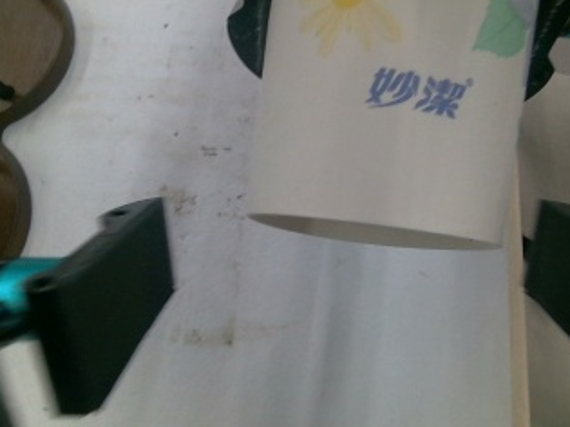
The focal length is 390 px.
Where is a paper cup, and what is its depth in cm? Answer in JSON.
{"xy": [393, 75], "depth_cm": 6.1}
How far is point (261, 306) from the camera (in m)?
0.20
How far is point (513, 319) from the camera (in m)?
0.20
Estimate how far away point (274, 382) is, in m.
0.19
